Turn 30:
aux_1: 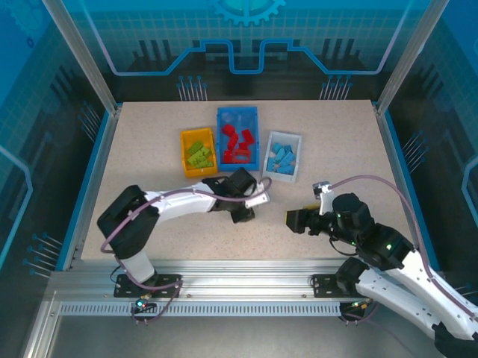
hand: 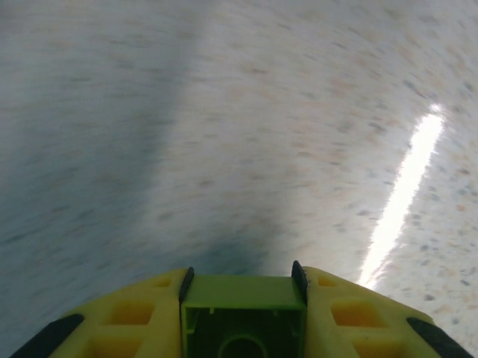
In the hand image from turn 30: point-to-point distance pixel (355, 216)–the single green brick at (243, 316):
71 millimeters.
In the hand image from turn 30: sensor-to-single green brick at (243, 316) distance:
78 millimeters.
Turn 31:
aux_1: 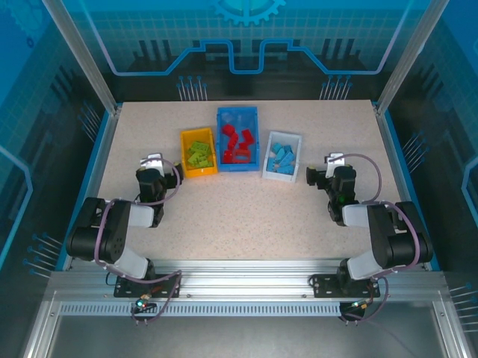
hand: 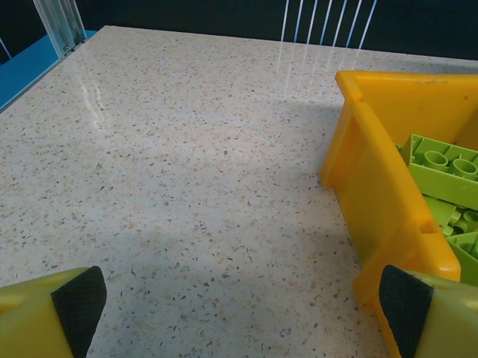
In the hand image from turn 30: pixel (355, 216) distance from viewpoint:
125 millimeters.
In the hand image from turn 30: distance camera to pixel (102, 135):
131 millimeters.
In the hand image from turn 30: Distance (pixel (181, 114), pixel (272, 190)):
52 millimeters.
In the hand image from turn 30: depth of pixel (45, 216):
134 millimeters.
